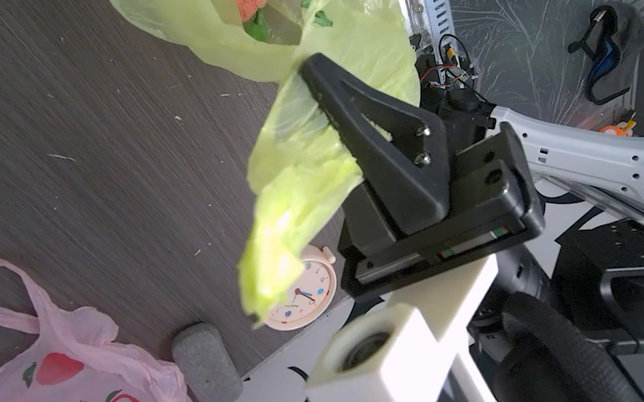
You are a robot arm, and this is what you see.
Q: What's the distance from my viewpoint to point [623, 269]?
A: 20.3cm
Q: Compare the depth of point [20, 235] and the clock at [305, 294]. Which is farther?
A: the clock at [305, 294]
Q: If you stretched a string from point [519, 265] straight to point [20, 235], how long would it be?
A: 48.2cm
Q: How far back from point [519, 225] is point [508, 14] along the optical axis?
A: 39.7cm
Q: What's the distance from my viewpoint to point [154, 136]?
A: 43.8cm
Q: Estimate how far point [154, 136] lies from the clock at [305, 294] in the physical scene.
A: 30.1cm
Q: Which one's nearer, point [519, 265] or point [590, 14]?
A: point [519, 265]
